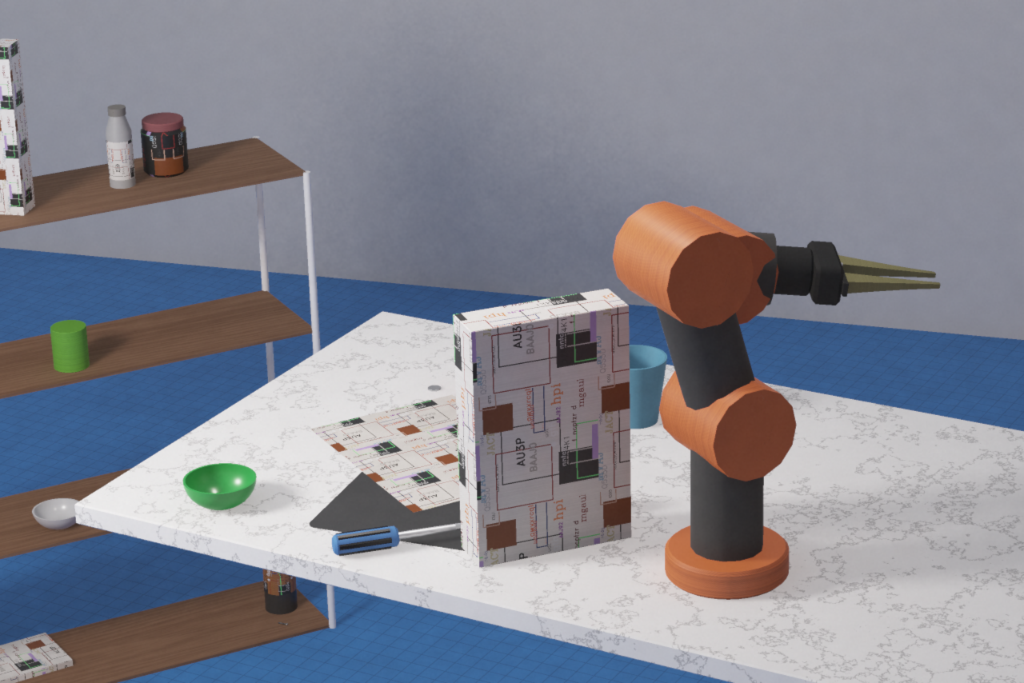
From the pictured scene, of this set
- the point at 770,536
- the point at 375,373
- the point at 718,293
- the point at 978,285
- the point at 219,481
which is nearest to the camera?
the point at 718,293

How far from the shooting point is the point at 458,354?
10.485ft

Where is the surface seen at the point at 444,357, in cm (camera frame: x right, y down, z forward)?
(-9.3, 2.3, 385.2)

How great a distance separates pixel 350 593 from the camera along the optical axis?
17.188 feet

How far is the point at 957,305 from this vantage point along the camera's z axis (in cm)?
632.9

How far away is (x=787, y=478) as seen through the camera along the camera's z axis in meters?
3.46

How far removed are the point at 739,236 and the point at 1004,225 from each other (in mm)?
3192

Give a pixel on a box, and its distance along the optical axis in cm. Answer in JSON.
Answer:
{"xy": [543, 426], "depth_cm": 321.6}

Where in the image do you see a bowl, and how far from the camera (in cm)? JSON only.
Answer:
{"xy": [220, 485], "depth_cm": 346.1}

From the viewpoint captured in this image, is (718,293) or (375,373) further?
(375,373)

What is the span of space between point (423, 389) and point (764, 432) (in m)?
0.76

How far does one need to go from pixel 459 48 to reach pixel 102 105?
95.0cm

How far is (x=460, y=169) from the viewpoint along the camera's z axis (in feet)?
21.60

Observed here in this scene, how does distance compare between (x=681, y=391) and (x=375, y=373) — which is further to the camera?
(x=375, y=373)

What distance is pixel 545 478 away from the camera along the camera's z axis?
324.1 centimetres

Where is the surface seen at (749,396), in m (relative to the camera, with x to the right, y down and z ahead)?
(0.262, 0.061, 3.081)

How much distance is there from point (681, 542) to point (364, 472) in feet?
1.57

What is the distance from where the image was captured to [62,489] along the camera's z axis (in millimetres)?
5001

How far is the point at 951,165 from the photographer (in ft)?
20.37
